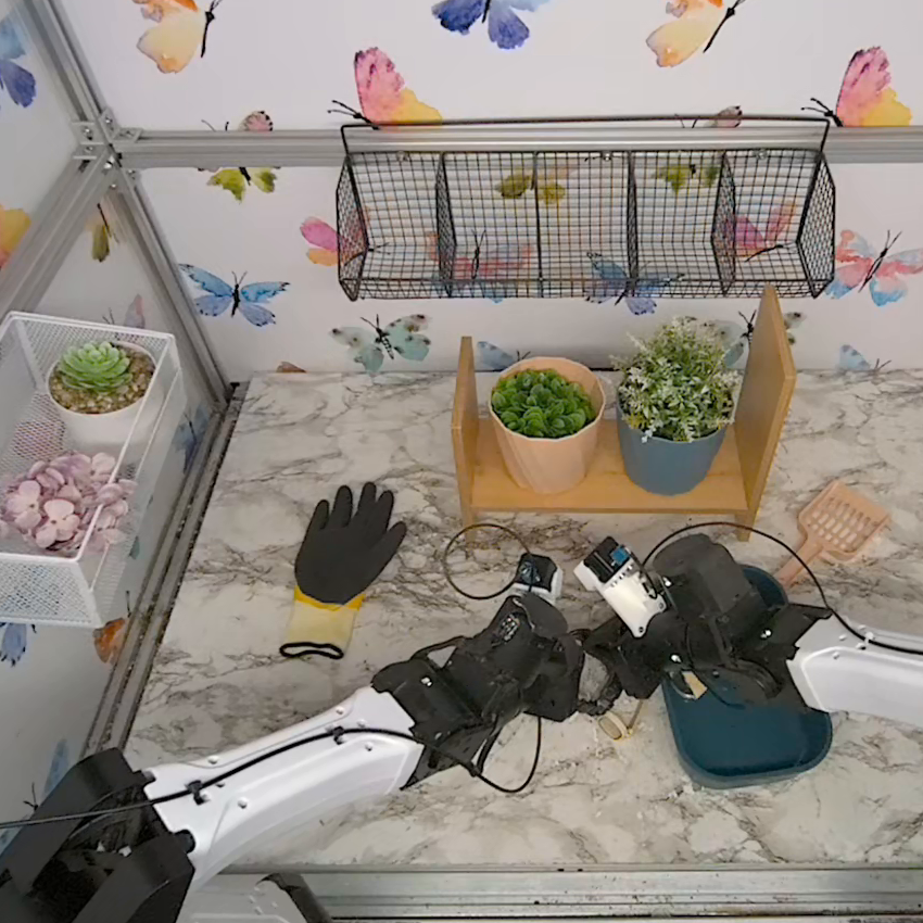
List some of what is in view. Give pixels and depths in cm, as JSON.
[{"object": "pink pot green plant", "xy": [546, 414], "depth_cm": 93.0}, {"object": "wooden shelf", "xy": [774, 350], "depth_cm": 85.6}, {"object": "black wire basket", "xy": [751, 209], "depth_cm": 99.6}, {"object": "blue pot flowering plant", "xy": [675, 389], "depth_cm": 90.2}, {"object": "pink artificial flowers", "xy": [71, 501], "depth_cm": 63.9}, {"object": "white pot succulent", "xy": [97, 392], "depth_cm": 72.7}]
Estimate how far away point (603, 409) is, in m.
0.941
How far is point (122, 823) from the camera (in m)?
0.461
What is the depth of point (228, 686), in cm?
93.3
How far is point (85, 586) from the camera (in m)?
0.637
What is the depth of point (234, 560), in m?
1.040
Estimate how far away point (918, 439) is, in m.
1.170
